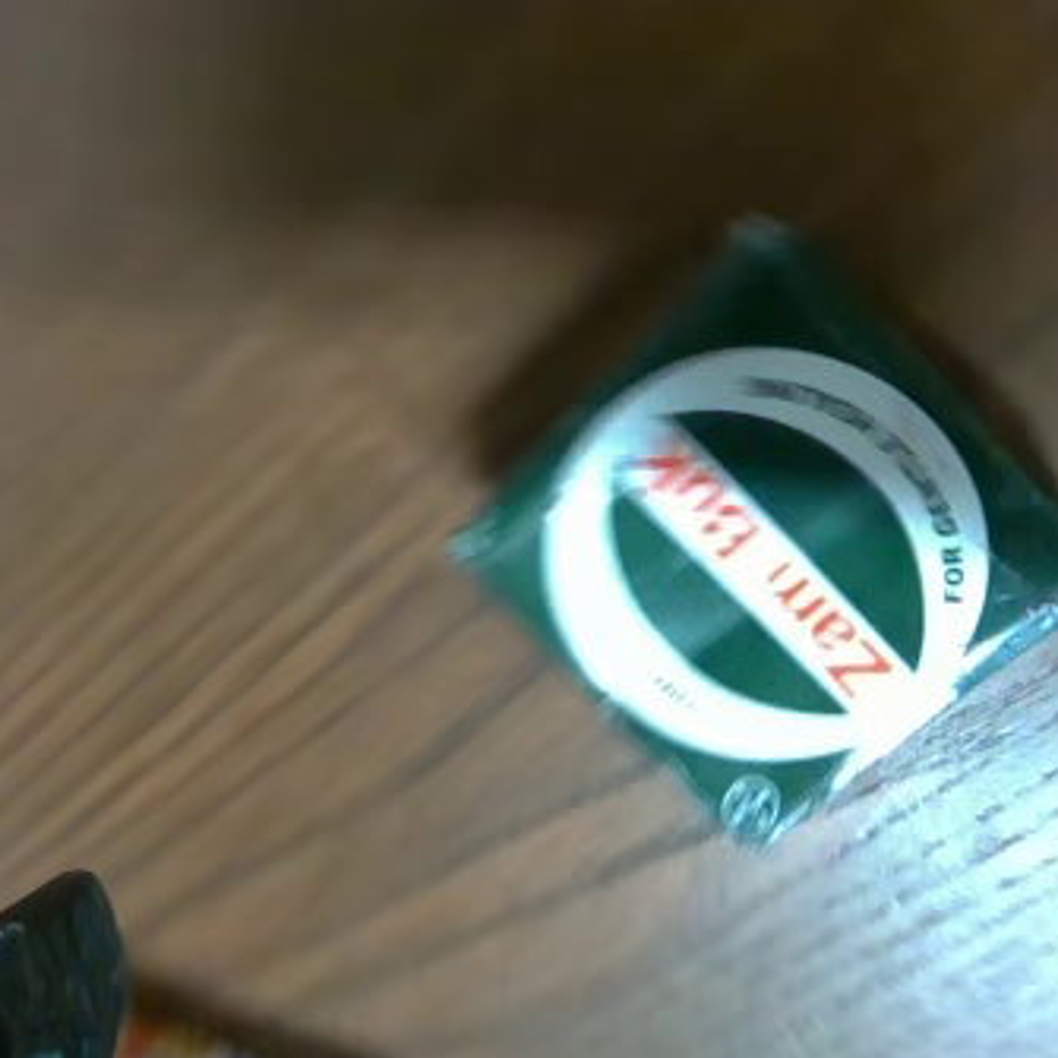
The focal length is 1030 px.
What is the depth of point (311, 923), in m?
0.199
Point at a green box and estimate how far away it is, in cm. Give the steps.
Pixel: (772, 541)
Edges: (613, 708), (948, 386)
Size in the image = √((948 − 613)² + (708 − 386)²) = 465 px
True size ≈ 6.0 cm
Depth = focal length × true size ÷ size in the image = 1030 × 6.0 ÷ 465 = 13.3 cm
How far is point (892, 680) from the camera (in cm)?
13.2
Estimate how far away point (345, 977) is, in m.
0.201
